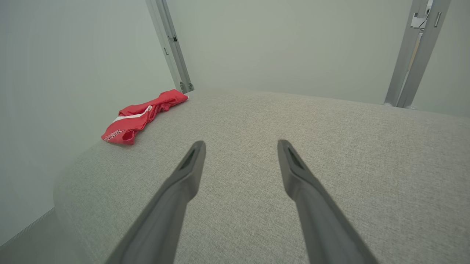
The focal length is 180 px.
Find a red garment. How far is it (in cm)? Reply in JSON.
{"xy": [137, 114], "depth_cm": 47.2}
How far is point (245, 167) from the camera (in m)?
0.265
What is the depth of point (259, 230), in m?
0.192
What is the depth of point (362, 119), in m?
0.316
